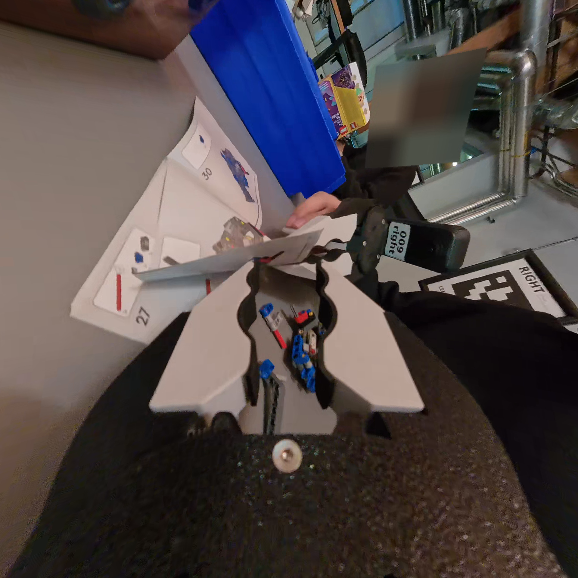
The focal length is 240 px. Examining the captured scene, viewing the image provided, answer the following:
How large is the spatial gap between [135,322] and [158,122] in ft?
0.546

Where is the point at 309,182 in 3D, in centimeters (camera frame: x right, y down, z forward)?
(3.3, -17.2, 39.4)

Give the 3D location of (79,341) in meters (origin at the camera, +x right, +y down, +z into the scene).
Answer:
(-0.089, 0.022, 0.103)

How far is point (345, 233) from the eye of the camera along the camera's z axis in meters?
0.235

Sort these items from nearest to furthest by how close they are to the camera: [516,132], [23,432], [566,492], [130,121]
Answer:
[23,432] < [130,121] < [566,492] < [516,132]

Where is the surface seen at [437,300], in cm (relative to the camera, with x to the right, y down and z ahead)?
(26.8, 2.1, 43.8)

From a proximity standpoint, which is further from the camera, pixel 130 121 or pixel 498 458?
pixel 130 121

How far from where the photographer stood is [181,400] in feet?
0.211

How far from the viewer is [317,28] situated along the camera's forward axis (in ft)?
16.072

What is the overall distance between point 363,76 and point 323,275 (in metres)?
2.853

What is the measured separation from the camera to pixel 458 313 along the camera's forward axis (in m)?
0.410

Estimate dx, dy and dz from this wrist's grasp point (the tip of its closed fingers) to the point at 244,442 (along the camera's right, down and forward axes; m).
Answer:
(-0.009, 0.047, -0.101)

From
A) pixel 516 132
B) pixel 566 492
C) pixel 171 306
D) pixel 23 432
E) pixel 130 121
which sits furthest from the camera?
pixel 516 132

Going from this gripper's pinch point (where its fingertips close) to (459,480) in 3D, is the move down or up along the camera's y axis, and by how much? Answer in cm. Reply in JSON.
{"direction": "down", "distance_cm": 5.4}

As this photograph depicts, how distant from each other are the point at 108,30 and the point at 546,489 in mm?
518

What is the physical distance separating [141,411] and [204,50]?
15.85 inches

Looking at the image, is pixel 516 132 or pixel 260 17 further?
pixel 516 132

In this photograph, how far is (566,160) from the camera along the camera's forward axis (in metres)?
2.881

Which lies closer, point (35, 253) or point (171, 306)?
point (35, 253)

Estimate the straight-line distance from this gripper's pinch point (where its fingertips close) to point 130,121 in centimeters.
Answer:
14.9

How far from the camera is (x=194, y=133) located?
229 mm

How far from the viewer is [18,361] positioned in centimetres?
8.6

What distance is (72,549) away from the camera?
0.127ft

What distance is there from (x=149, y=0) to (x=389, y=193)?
1173 mm

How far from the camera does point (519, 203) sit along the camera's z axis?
3218mm

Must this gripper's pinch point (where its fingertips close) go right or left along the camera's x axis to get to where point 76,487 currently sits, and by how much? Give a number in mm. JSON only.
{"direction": "left", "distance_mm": 42}

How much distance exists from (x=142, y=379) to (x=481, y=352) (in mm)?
421
